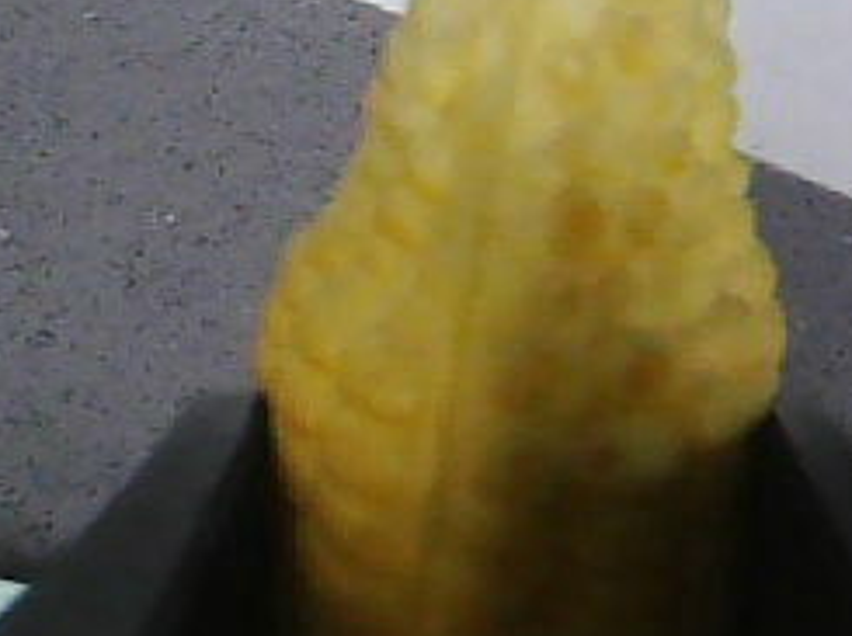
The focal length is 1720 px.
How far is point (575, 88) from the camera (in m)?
0.100
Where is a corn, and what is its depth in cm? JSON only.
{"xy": [526, 324], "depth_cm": 10.0}
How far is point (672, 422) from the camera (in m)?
0.104
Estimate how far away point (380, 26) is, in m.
0.600
